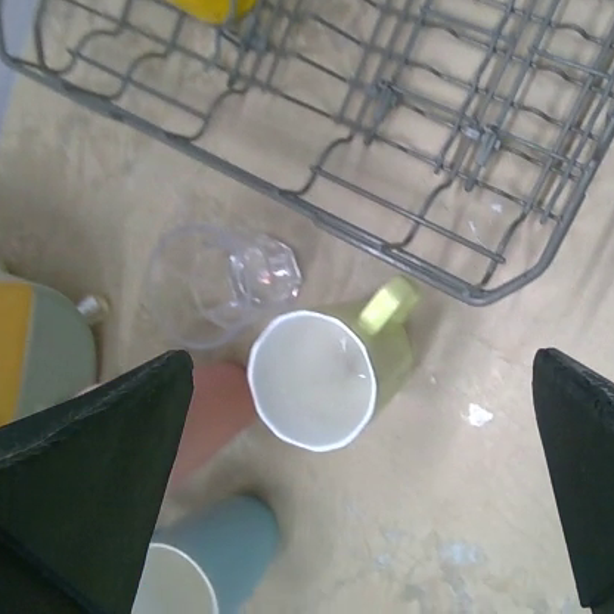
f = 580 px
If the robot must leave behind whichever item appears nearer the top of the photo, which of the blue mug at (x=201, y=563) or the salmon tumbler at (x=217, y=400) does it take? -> The blue mug
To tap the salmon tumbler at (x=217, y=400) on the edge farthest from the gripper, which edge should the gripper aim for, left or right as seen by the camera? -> Left
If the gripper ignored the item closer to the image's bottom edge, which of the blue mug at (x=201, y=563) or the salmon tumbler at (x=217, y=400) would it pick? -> The salmon tumbler
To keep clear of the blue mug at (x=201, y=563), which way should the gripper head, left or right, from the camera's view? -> Right
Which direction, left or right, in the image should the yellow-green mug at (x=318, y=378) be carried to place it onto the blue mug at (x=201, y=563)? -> Left
